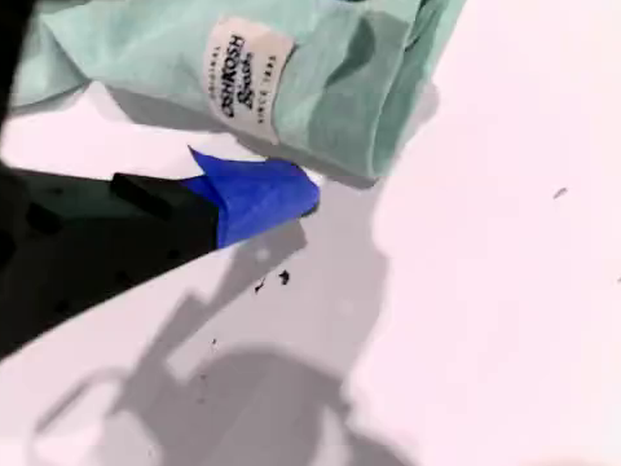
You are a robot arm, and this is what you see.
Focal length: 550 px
**Question:** The surface at (510, 394) — depth in metres? Digits only.
**Answer:** 0.106

**Question:** How far is the surface at (551, 348) from me, looking through this camera in metres? Digits only.
**Answer:** 0.104

**Question:** The surface at (560, 369) from the surface at (550, 143), distance in metres? Digits only.
**Answer:** 0.051

**Question:** Of the surface at (31, 365) and the surface at (478, 401), is the latter farther from the camera? Write 1 for yes and 0 for no.
**Answer:** 0

**Question:** Determine whether the surface at (550, 143) is located at a distance greater than 0.3 meters from the camera. Write 1 for yes and 0 for no.
**Answer:** 0

